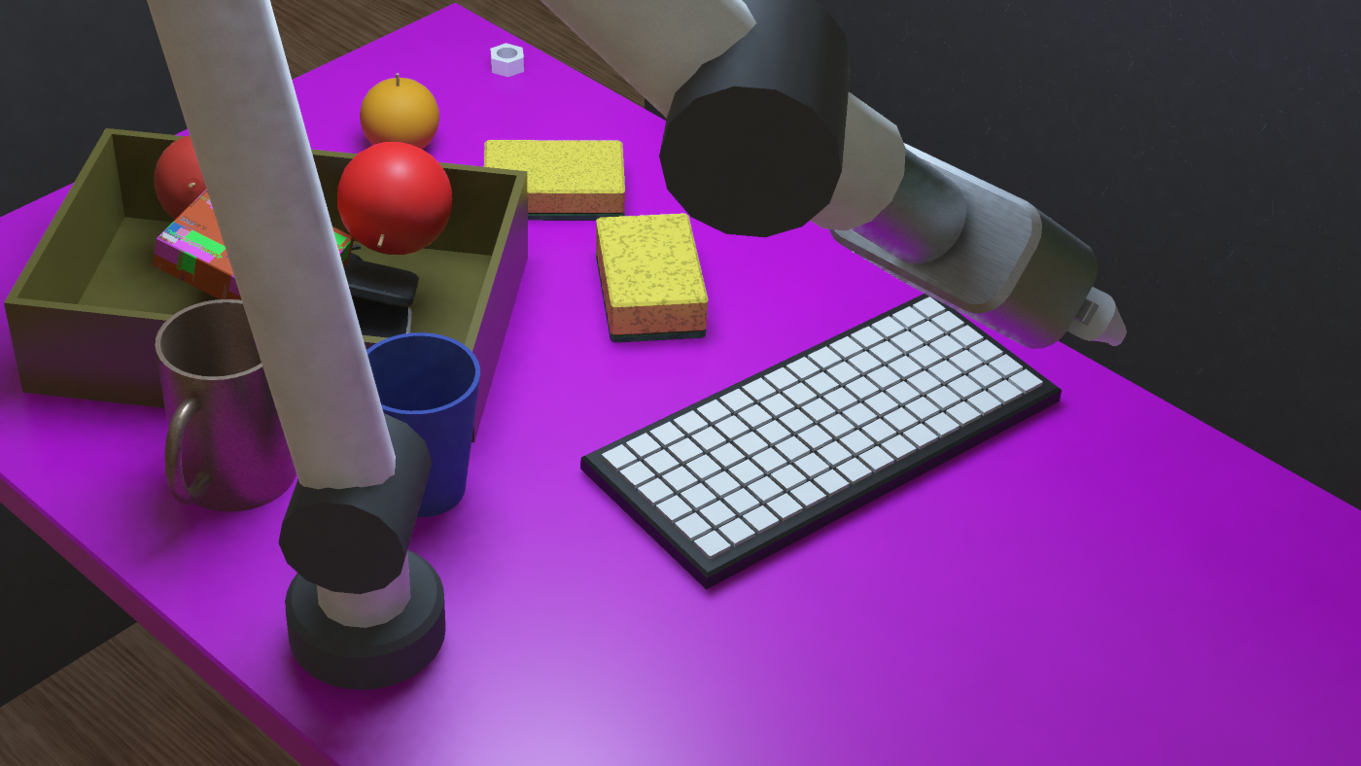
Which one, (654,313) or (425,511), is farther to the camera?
(654,313)

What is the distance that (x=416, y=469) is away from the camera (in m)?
1.174

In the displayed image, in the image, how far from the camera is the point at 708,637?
1255mm

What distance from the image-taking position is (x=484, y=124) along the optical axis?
1.653 m

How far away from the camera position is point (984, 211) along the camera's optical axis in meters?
0.923

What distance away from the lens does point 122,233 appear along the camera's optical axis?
5.000ft

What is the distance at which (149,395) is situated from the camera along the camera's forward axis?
138.3cm

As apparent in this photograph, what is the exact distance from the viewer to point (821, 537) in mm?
1322

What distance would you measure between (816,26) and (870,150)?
0.056 meters

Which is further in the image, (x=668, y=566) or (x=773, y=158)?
(x=668, y=566)

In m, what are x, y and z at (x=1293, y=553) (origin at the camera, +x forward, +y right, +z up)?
(1.328, 0.382, -0.106)

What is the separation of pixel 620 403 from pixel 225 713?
3.391ft

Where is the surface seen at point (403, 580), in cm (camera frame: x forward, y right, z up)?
(120.2, -15.6, -11.2)

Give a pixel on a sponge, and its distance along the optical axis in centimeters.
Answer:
(650,278), 145.9 centimeters

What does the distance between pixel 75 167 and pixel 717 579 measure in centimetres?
97.5

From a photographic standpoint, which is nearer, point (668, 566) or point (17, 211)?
point (668, 566)

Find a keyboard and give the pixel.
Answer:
(817, 436)

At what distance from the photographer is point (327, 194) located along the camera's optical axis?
1504 mm

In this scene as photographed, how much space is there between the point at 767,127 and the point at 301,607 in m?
0.534
